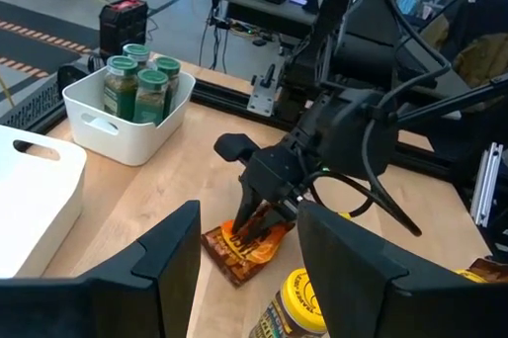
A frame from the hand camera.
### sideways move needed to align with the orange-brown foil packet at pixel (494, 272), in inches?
The off-center distance of the orange-brown foil packet at pixel (494, 272) from the gripper centerline is 10.2 in to the right.

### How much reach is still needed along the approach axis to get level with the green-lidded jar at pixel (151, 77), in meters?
To be level with the green-lidded jar at pixel (151, 77), the gripper must still advance 0.383 m.

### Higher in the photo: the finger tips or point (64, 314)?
The finger tips are higher in the photo.

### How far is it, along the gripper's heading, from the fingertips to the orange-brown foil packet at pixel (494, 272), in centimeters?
For the fingertips to be even with the orange-brown foil packet at pixel (494, 272), the arm must advance 15.9 cm.

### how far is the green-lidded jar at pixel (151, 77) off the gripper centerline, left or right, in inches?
Measured left/right from the fingertips, the green-lidded jar at pixel (151, 77) sits 4.3 in to the left.

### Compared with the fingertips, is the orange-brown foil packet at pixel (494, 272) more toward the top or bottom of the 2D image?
The orange-brown foil packet at pixel (494, 272) is nearer the bottom of the 2D image than the fingertips.

